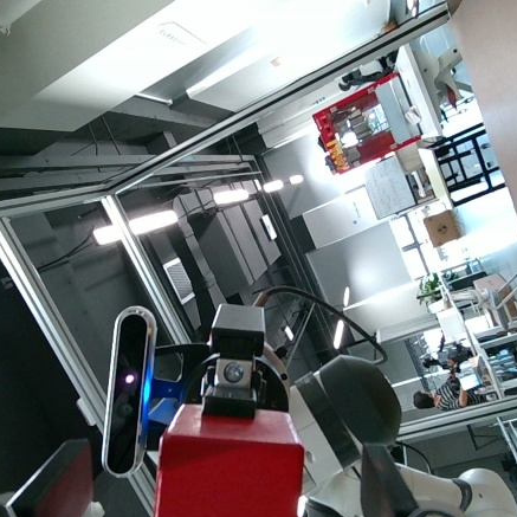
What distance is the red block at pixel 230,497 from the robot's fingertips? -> Around 1.5 centimetres, I'd say.
